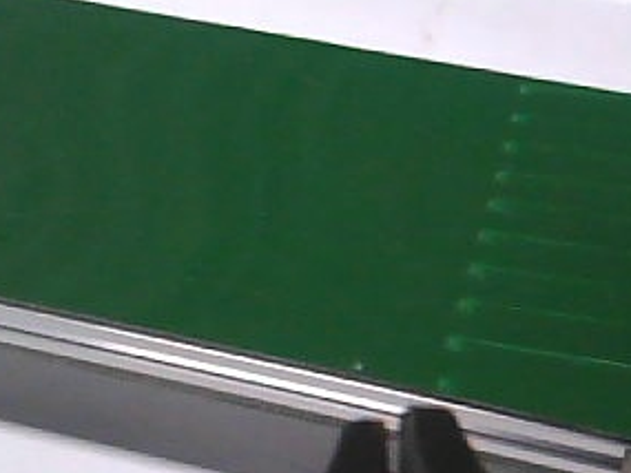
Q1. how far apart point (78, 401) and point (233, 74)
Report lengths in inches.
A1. It's about 5.1in.

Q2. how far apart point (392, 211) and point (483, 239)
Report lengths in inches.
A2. It's about 1.2in.

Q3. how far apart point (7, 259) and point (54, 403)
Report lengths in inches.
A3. It's about 2.3in.

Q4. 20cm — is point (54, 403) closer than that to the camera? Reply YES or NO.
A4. NO

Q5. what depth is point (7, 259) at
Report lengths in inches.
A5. Close to 13.8in.

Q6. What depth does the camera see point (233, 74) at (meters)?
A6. I'd say 0.405m.

